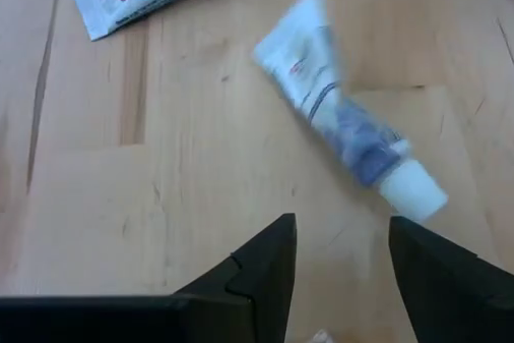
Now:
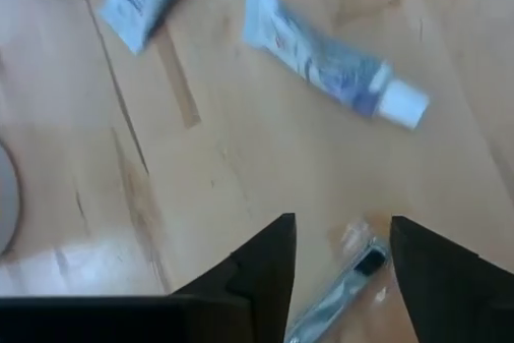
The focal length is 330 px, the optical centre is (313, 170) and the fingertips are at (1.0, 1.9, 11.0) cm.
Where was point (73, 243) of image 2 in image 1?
out of view
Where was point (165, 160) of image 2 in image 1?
[64, 176]
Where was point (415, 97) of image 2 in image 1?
[432, 186]
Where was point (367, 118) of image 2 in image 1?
[365, 187]
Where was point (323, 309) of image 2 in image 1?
out of view
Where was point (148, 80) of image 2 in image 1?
[94, 73]
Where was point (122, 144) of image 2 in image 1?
[9, 138]
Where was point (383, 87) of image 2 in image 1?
[402, 156]
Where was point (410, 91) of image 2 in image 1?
[427, 178]
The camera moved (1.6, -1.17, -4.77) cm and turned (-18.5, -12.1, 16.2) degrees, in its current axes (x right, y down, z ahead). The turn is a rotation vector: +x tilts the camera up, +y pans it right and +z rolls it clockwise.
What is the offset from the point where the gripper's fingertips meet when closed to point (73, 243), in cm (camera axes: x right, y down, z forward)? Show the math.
Match in image 1: out of view, so can't triangulate
Depth ≈ 20.7 cm
Right of the camera ≈ -15.3 cm
Down from the camera ≈ 4.6 cm
From the fingertips = (right, down, depth) − fingertips = (-15.3, 4.6, 20.7) − (1.0, 1.9, 11.0) = (-16.3, 2.7, 9.7) cm
Between the fingers? no
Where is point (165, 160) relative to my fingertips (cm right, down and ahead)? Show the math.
Match in image 1: (64, 176)
Lens distortion: small
With the camera's turn undone = (64, 176) rotated by (18.5, 12.1, -16.2) degrees = (152, 128)
Disparity in y = 128 − 160 = -32 px
Pixels from centre = 128 − 170 = -42 px
Depth = (focal length × move down − pixels from centre × move ahead) / disparity = (330 × (-1.17) − (-42) × (-4.77)) / (-32) = (-386.1 − 200.34) / (-32) = -586.44 / (-32) = 18.3 cm
Right of the camera = (x − centre x) × depth / focal length = (165 − 313) × 18.3 / 330 = -8.2 cm
Down from the camera = (y − centre y) × depth / focal length = (160 − 170) × 18.3 / 330 = -0.6 cm
From the fingertips = (right, down, depth) − fingertips = (-8.2, -0.6, 18.3) − (1.0, 1.9, 11.0) = (-9.2, -2.5, 7.3) cm
Between the fingers? no
